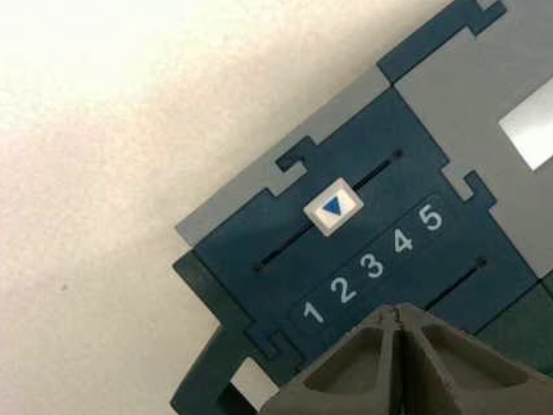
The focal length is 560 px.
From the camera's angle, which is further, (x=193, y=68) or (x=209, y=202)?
(x=193, y=68)

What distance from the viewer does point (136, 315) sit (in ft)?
1.022

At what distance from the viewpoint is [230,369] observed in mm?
222

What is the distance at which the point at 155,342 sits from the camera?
12.29 inches

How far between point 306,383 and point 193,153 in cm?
22.6

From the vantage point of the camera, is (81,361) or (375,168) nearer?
(375,168)

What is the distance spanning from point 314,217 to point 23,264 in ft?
0.580

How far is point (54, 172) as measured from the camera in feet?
1.011

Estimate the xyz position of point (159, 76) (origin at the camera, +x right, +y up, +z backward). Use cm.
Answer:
(-5.9, 6.7, -30.2)

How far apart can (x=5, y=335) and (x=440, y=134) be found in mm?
250

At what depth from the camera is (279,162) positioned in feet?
0.708

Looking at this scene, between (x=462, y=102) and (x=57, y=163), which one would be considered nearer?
(x=462, y=102)

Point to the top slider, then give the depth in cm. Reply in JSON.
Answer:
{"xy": [335, 208], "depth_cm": 21.6}

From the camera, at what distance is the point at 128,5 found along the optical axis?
11.82 inches

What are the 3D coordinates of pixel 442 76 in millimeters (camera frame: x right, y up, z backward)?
(64, 51, -211)

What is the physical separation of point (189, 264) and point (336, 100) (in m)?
0.084

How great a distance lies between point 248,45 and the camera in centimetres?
29.9

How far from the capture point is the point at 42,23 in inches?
11.92
